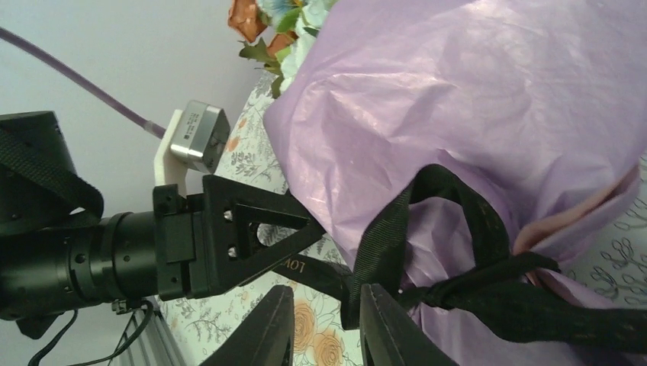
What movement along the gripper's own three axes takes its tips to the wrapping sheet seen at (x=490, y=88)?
Right by 7.4 cm, up by 4.7 cm, forward by 9.0 cm.
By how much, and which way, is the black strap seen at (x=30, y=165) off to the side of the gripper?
Left by 16.0 cm.
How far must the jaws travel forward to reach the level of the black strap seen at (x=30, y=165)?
8.3 cm.
